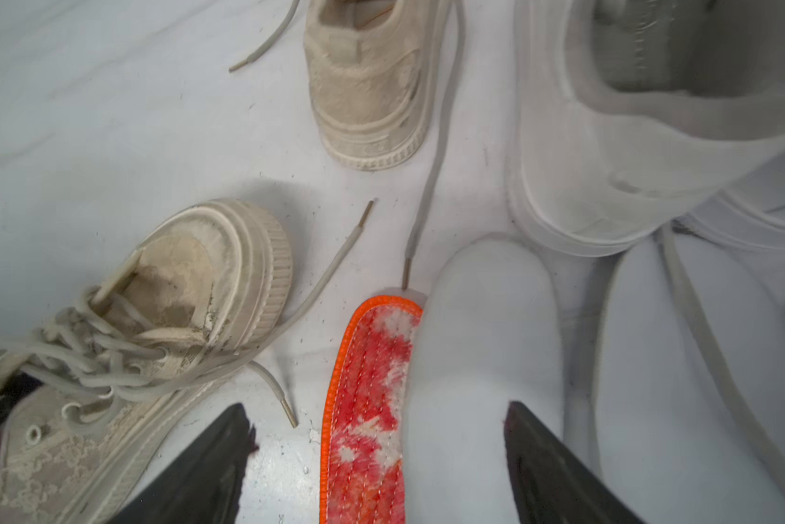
### Based on the image, should the gripper go right or left to steer clear of the shoe at (654, 96)?
Options: right | left
left

### Looking at the picture, is the red-and-orange insole at (363, 485) down or up from the shoe at (654, 96)? Just say which.
Options: up | down
down

### Horizontally in the image, is the shoe at (654, 96) on the left or the right of the red-and-orange insole at (363, 485)?
Options: right | left
right

### To reach the red-and-orange insole at (363, 485), which is stationary, would the shoe at (654, 96) move closer to the camera or farther from the camera?
Options: closer | farther
farther

